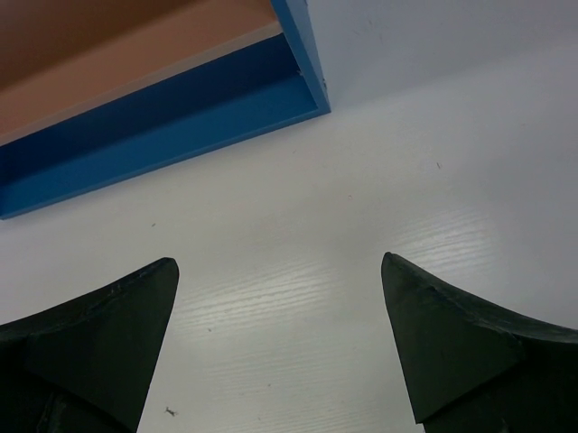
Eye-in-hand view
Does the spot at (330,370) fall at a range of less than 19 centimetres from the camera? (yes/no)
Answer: no
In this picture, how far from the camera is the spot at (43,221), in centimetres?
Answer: 49.5 centimetres
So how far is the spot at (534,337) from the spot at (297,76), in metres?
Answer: 0.395 metres
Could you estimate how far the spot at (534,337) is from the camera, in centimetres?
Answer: 6.4 centimetres
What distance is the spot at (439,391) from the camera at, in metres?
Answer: 0.093 metres
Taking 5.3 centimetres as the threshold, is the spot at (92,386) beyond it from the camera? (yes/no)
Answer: yes
